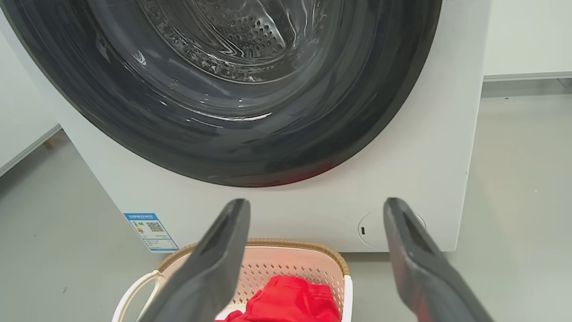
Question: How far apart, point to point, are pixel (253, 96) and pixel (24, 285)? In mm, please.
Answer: 722 millimeters

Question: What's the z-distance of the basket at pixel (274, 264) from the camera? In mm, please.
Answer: 507 millimeters

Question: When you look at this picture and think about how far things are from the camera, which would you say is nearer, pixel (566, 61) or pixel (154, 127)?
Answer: pixel (154, 127)

